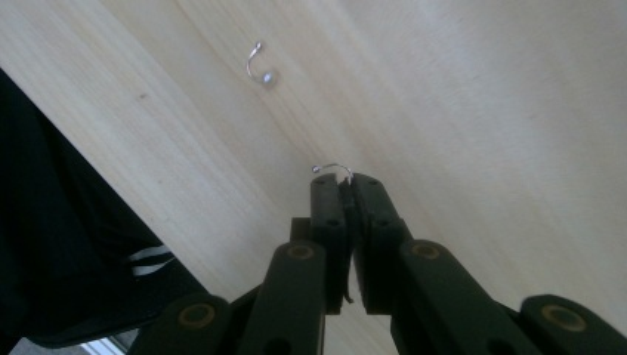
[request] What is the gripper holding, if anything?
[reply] A small, thin, curved silver piece
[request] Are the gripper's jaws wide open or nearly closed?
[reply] The jaws are nearly closed, with their tips close together.
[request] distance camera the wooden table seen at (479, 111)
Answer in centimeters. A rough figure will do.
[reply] 12
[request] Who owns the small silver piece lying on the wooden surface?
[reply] I can't tell from the photo who owns it.
